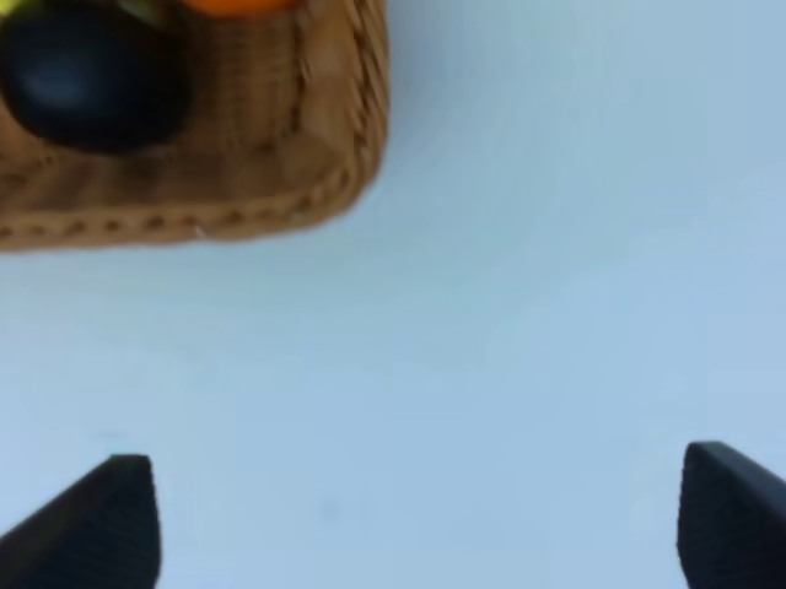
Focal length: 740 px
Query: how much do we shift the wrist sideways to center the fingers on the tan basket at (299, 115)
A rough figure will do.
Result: 0.04m left
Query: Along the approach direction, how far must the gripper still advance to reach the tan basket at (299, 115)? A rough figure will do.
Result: 0.21m
